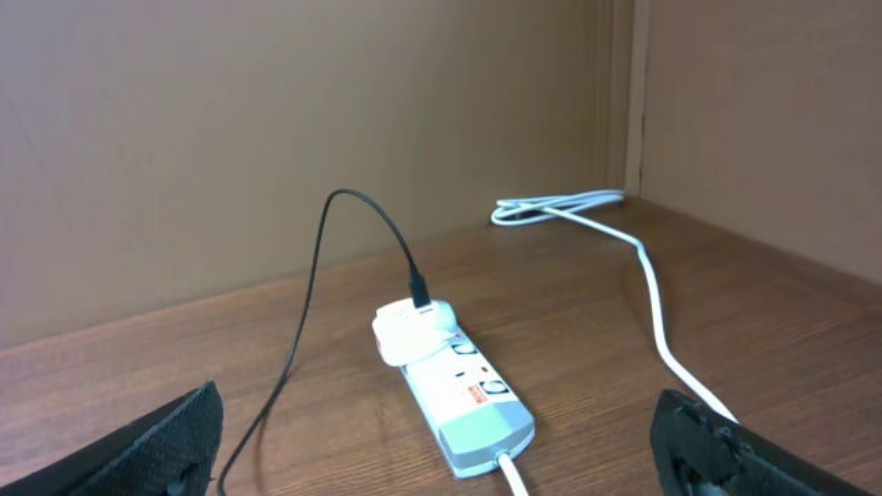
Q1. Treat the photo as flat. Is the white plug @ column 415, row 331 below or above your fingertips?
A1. above

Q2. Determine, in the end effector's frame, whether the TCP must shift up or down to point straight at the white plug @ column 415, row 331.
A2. down

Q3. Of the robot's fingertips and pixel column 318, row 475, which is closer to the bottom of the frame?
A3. pixel column 318, row 475

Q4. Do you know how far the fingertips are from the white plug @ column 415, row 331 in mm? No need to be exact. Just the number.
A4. 274

